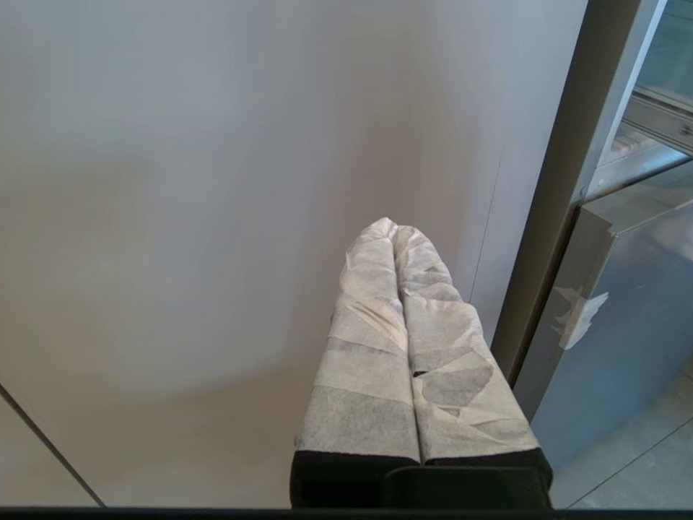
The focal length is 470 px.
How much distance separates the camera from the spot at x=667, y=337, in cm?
Somewhere near 86.1 cm.
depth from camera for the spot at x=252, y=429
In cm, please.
About 51.1 cm.
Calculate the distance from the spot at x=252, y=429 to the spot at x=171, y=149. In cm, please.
Around 33.3 cm, point to point.
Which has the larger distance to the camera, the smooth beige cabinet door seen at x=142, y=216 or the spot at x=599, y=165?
Looks like the spot at x=599, y=165.
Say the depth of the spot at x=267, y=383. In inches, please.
That's 18.7 in.
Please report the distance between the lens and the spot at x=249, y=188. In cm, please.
Close to 33.3 cm.
